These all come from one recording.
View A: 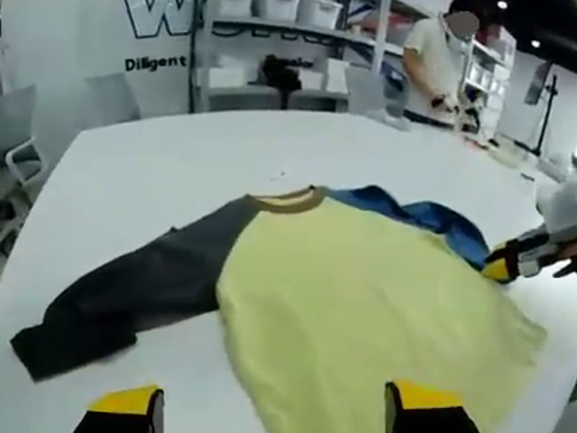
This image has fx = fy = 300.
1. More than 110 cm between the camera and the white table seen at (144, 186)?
nope
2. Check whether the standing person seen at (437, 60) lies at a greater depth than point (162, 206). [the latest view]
yep
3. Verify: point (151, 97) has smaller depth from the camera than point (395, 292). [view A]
nope
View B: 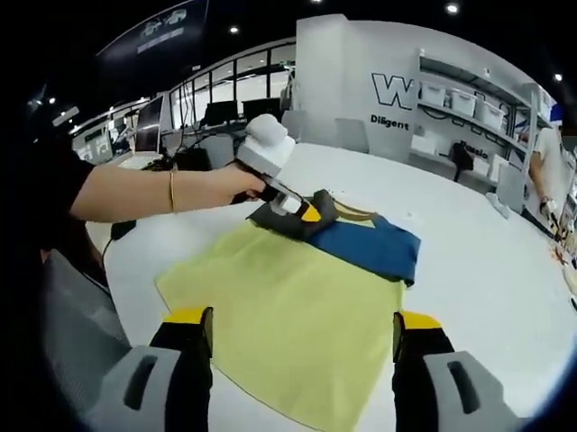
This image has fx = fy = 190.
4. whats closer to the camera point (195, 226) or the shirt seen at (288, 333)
the shirt seen at (288, 333)
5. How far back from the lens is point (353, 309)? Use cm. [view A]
28.8 cm
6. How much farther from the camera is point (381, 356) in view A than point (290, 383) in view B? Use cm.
8.2 cm
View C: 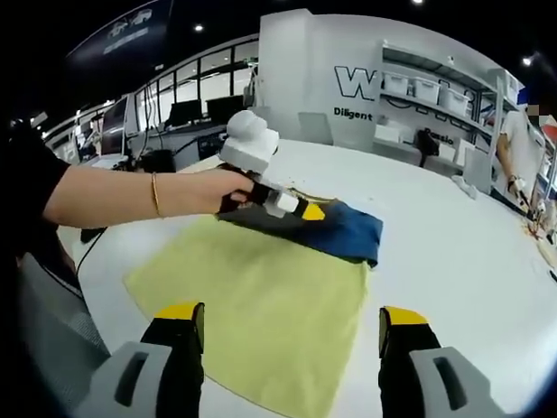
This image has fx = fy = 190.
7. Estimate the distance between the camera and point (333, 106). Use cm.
226.5 cm
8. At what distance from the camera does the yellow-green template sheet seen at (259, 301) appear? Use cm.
23.0 cm
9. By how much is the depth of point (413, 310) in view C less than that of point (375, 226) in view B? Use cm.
20.0 cm
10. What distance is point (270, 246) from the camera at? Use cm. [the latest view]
32.2 cm
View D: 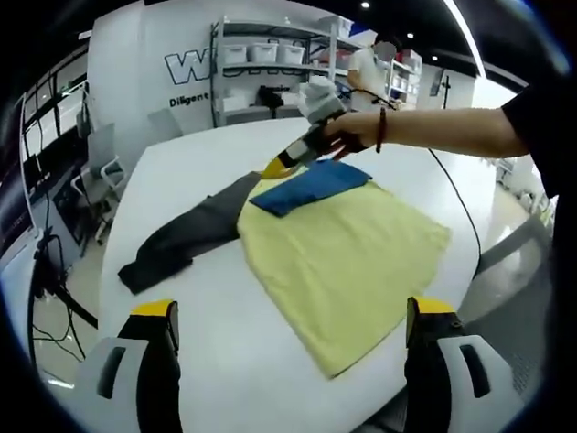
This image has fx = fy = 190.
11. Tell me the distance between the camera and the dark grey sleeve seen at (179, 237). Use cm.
28.9 cm
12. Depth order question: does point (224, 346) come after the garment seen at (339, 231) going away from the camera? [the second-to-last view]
nope
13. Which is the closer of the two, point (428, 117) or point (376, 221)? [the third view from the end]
point (376, 221)
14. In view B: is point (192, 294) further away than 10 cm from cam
yep
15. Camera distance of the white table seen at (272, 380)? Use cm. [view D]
14.3 cm
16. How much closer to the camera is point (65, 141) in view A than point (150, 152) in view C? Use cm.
31.0 cm
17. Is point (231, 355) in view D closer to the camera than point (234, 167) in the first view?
yep
